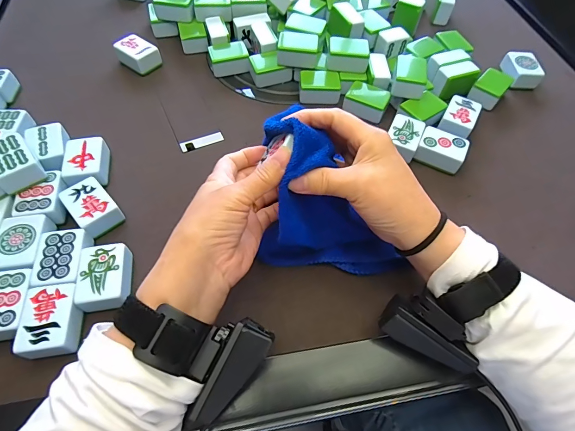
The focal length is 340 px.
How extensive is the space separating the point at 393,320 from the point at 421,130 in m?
0.239

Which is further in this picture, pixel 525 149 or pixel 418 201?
pixel 525 149

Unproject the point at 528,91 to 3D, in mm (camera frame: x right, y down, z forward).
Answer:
(340, -175, 481)

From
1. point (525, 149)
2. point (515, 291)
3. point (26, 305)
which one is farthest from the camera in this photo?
point (525, 149)

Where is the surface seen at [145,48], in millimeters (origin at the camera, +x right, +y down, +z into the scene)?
(-192, -226, 459)

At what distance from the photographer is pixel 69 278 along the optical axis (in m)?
0.287

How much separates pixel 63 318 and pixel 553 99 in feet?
2.108

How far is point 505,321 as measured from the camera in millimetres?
235

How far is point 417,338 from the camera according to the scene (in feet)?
0.851

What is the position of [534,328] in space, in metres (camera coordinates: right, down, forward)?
(0.168, 0.077, 0.232)

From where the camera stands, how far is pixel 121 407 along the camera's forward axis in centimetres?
19.6

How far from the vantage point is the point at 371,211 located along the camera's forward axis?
25.2cm

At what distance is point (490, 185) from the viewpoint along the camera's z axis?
0.388 meters

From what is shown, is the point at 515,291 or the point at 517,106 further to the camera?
the point at 517,106

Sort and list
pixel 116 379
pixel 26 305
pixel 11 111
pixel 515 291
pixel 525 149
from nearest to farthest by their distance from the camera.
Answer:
pixel 116 379 → pixel 515 291 → pixel 26 305 → pixel 11 111 → pixel 525 149

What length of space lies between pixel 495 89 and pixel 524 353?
1.140ft

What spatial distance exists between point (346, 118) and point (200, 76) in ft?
0.931

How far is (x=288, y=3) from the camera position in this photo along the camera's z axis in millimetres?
477

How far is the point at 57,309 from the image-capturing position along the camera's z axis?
0.895 feet

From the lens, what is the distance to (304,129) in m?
0.260

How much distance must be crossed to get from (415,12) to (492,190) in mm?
300

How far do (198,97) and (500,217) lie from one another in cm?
39.0

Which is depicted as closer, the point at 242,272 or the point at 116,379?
the point at 116,379
